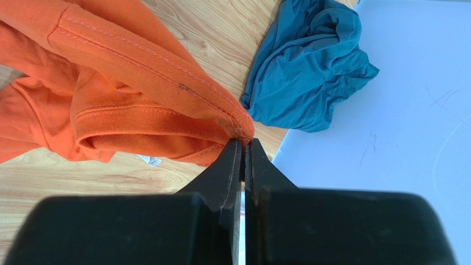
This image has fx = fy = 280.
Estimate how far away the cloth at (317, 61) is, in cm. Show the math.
True size ≈ 22.5 cm
Edges: (289, 128), (342, 4)
Apparent size = √((342 - 289)² + (128 - 4)²) = 135 px
Depth = focal length · true size / apparent size = 280 · 22.5 / 135 = 46.7 cm
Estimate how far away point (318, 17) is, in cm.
40.6
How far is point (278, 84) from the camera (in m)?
0.447
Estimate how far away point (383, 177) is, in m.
0.483
